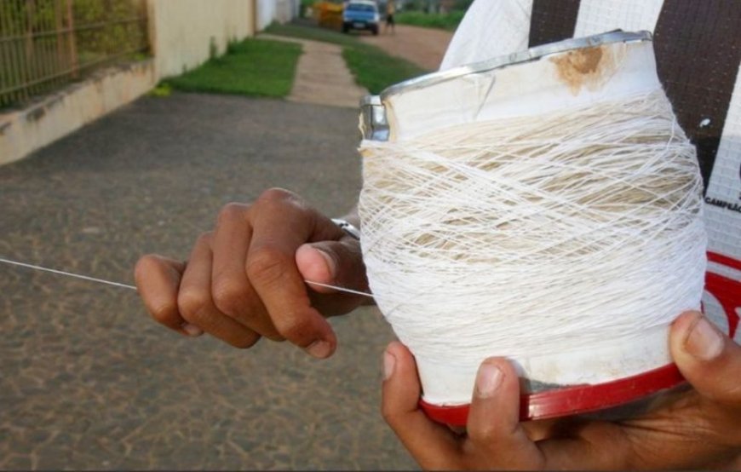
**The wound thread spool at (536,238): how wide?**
0.133 m

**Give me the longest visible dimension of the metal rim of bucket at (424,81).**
0.116 m

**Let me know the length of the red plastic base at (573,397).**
0.101 m

